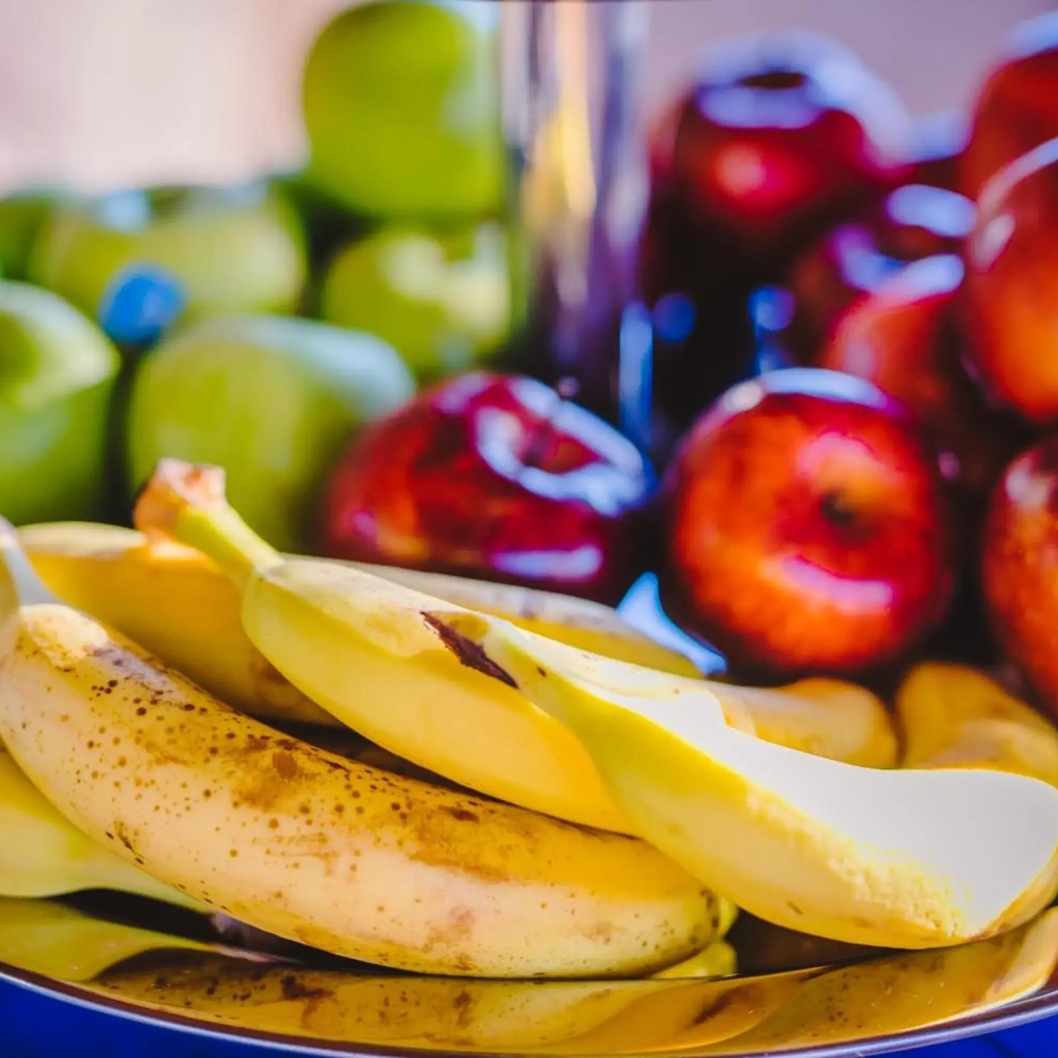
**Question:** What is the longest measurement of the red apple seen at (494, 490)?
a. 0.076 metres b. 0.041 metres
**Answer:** a.

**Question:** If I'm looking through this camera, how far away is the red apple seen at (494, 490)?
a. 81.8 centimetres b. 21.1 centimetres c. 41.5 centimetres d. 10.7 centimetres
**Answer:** c.

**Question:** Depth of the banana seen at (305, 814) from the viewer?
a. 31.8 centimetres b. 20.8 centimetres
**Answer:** a.

